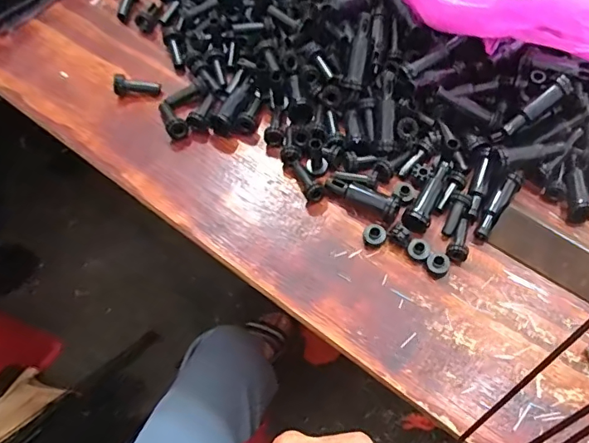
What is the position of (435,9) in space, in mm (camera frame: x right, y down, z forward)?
(121, -175, 431)

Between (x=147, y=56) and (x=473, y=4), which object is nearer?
(x=473, y=4)

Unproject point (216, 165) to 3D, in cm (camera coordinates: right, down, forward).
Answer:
(-6.3, -4.6, 47.2)

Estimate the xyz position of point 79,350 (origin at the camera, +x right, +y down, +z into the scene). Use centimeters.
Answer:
(-46.0, 29.1, 120.0)

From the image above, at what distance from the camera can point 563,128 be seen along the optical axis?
1.388ft

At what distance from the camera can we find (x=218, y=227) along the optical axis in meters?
0.44

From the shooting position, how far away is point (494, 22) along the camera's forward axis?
0.42 m

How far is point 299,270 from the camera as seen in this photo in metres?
0.41

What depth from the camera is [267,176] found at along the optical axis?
1.526 ft

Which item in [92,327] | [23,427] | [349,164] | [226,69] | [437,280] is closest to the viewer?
[437,280]

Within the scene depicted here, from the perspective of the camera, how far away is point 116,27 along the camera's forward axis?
56.8 centimetres

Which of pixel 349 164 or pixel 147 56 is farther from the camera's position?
pixel 147 56

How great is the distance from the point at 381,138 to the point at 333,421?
73.9 cm

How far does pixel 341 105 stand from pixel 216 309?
33.07 inches

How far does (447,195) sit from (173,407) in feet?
1.28

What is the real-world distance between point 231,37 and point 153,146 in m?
0.13

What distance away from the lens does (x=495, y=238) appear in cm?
41.1

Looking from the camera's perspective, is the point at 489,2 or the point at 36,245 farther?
the point at 36,245

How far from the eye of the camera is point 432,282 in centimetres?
39.8

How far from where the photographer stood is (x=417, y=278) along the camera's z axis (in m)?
0.40

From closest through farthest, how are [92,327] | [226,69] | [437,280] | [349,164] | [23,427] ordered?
[437,280]
[349,164]
[226,69]
[23,427]
[92,327]

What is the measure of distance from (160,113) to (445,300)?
0.30 meters

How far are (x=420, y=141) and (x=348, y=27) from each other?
0.441ft
